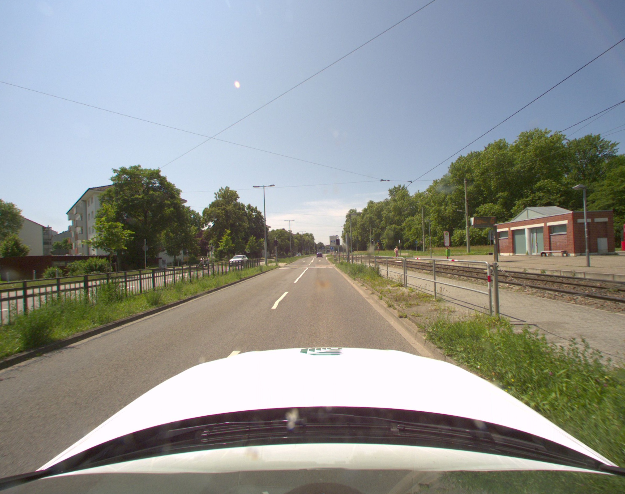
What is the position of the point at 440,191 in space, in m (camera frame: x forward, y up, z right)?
(66.55, 14.13, 33.38)

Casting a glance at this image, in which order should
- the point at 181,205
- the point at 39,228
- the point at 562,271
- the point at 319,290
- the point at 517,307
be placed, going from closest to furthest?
the point at 517,307 < the point at 319,290 < the point at 562,271 < the point at 181,205 < the point at 39,228

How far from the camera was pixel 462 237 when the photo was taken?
54802mm

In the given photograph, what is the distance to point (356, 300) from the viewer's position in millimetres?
7859

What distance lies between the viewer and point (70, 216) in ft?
194

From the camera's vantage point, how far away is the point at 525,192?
48405 mm

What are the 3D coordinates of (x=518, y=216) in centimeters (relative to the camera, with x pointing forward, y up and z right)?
(2422, 288, 1968)

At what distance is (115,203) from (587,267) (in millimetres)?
40951

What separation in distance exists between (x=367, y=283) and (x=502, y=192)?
178ft

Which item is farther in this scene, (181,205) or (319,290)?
(181,205)

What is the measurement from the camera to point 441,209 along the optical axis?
6318cm

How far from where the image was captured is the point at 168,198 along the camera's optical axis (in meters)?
34.1

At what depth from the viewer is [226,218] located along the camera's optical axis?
54271mm

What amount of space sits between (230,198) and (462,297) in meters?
61.6

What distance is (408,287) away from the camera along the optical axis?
797 centimetres

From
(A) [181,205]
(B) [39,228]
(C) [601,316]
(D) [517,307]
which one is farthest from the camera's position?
(B) [39,228]

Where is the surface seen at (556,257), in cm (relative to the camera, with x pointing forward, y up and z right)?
(1871, -78, 1810)

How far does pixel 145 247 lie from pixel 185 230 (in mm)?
20539

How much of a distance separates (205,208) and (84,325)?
174 ft

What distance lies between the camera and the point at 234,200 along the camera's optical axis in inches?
2488

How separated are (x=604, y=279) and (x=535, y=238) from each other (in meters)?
15.7

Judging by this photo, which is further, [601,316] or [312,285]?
[312,285]

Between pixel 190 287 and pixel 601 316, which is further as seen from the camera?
pixel 190 287
